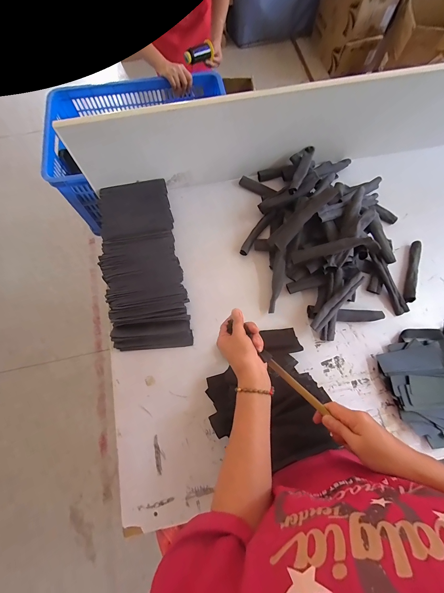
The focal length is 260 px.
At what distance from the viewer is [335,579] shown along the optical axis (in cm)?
19.1

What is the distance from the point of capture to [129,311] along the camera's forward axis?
0.648m

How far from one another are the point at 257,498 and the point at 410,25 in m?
2.565

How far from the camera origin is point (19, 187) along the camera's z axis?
1903 mm

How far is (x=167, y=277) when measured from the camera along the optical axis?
0.669 m

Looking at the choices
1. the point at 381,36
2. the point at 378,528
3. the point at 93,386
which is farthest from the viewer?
the point at 381,36

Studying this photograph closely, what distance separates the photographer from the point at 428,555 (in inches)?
7.83

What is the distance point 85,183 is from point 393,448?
99.0 cm

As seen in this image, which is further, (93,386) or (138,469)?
(93,386)

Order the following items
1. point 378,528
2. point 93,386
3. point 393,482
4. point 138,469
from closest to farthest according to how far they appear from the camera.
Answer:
point 378,528 → point 393,482 → point 138,469 → point 93,386

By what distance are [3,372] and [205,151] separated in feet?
5.407

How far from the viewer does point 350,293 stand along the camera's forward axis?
0.653 metres

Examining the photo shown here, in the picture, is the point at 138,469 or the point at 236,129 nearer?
the point at 138,469

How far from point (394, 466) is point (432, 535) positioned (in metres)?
0.128

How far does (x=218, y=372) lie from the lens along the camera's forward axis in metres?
0.649

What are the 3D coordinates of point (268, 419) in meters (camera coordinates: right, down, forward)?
(0.074, 0.195, 0.406)

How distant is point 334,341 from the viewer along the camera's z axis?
670mm

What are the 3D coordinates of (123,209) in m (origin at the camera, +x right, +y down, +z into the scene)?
(-0.289, -0.254, 0.750)

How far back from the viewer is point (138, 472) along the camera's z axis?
1.892 ft

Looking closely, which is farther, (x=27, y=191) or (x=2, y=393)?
(x=27, y=191)

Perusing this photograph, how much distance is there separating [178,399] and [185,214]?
538 mm

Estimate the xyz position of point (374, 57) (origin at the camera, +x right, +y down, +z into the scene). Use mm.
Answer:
(1191, -1863, 1994)

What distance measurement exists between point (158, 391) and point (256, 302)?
1.122ft
